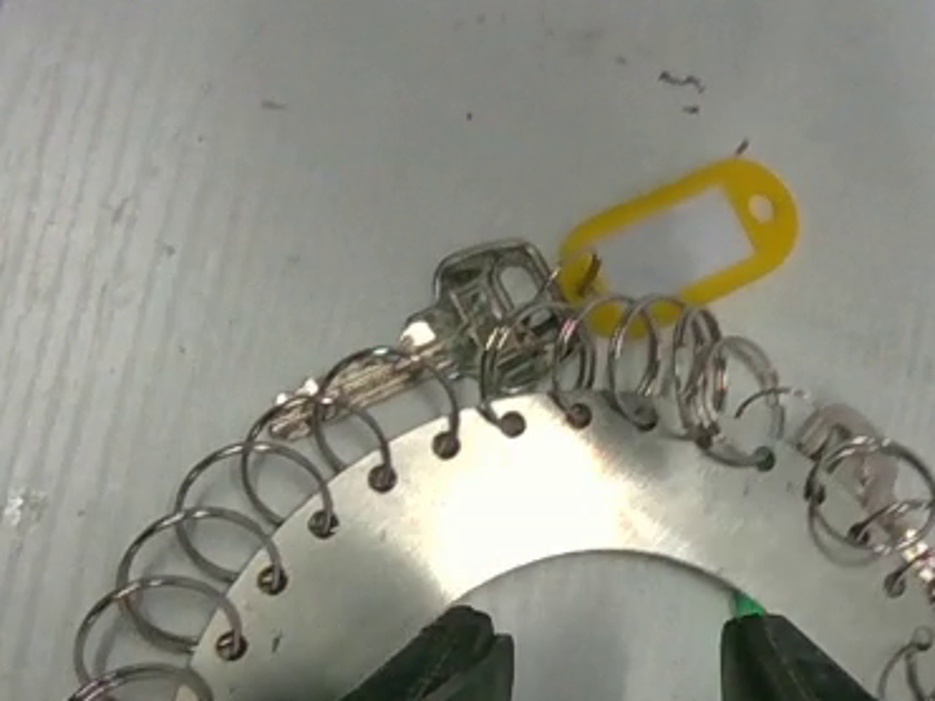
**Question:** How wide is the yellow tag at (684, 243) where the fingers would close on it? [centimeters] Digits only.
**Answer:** 2.2

